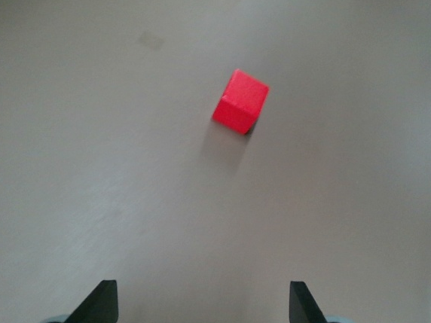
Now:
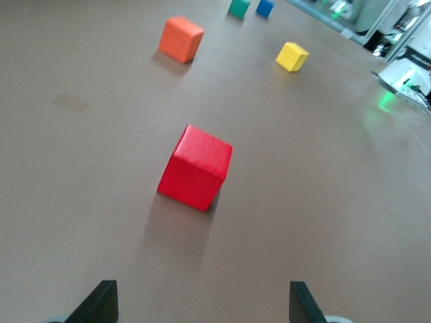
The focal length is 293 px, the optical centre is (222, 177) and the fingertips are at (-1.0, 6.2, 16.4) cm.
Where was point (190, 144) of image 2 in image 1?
[235, 88]
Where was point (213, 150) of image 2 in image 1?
[252, 93]
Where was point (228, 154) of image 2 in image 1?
[264, 95]
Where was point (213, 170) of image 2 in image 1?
[250, 110]
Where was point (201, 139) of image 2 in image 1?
[244, 83]
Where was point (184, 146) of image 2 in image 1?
[230, 90]
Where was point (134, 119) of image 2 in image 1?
[197, 53]
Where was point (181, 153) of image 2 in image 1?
[227, 96]
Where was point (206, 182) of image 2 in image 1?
[245, 117]
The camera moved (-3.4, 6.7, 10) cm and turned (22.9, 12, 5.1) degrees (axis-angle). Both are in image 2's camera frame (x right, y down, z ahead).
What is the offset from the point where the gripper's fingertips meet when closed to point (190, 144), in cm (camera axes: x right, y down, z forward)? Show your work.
Same point in image 1: (235, 88)
Lens distortion: small
With the camera's turn undone = (235, 88) rotated by (-22.9, -12, -5.1) degrees = (171, 210)
Disparity in y = 210 - 144 = 66 px
Pixels from centre = 210 - 177 = 33 px
Depth = (focal length * move down - pixels from centre * move ahead) / disparity = (293 * 6.7 - 33 * 10) / 66 = (1963.1 - 330) / 66 = 1633.1 / 66 = 24.7 cm
Right of the camera = (x - centre x) * depth / focal length = (190 - 222) * 24.7 / 293 = -2.7 cm
Down from the camera = (y - centre y) * depth / focal length = (144 - 177) * 24.7 / 293 = -2.8 cm
From the fingertips = (right, down, depth) - fingertips = (-2.7, -2.8, 24.7) - (-1.0, 6.2, 16.4) = (-1.7, -9.0, 8.3) cm
Is that point where the fingertips would close? no
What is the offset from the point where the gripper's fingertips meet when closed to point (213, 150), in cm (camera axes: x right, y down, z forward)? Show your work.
Same point in image 1: (252, 93)
Lens distortion: small
With the camera's turn undone = (252, 93) rotated by (-22.9, -12, -5.1) degrees = (188, 213)
Disparity in y = 213 - 150 = 63 px
Pixels from centre = 213 - 177 = 36 px
Depth = (focal length * move down - pixels from centre * move ahead) / disparity = (293 * 6.7 - 36 * 10) / 63 = (1963.1 - 360) / 63 = 1603.1 / 63 = 25.4 cm
Right of the camera = (x - centre x) * depth / focal length = (213 - 222) * 25.4 / 293 = -0.8 cm
Down from the camera = (y - centre y) * depth / focal length = (150 - 177) * 25.4 / 293 = -2.3 cm
From the fingertips = (right, down, depth) - fingertips = (-0.8, -2.3, 25.4) - (-1.0, 6.2, 16.4) = (0.2, -8.5, 9.0) cm
Is that point where the fingertips would close? no
